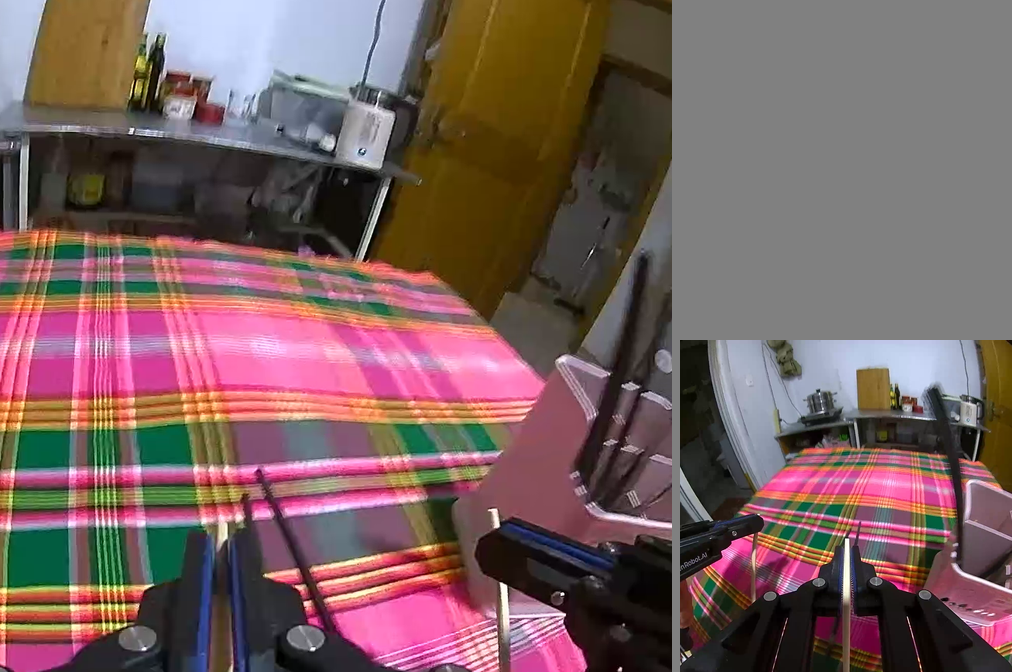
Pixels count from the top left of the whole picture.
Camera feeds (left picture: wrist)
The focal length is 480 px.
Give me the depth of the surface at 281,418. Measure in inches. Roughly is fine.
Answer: The depth is 13in.
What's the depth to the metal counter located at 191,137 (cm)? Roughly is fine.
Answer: I'd say 107cm.
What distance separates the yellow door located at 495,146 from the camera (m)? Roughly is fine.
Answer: The depth is 1.62m.
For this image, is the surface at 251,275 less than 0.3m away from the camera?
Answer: No
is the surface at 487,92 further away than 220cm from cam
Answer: No
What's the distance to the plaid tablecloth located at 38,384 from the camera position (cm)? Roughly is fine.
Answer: About 28cm from the camera.
